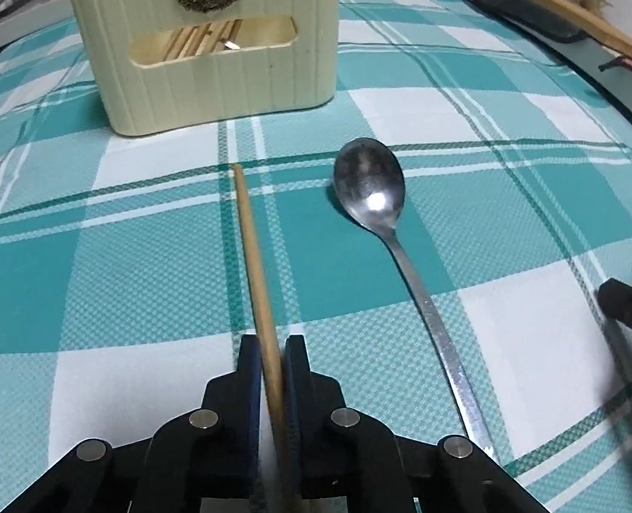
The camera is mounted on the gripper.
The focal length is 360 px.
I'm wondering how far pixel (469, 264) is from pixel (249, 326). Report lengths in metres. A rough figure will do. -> Straight line: 0.10 metres.
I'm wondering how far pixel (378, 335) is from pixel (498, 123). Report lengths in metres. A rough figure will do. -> Straight line: 0.20 metres.
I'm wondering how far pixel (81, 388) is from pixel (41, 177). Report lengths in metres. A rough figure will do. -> Straight line: 0.15 metres.
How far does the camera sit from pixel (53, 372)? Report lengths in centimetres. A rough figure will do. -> The camera is 11 centimetres from pixel (53, 372).
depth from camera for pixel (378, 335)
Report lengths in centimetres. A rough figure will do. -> 13 centimetres, roughly.
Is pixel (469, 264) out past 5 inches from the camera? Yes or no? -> yes
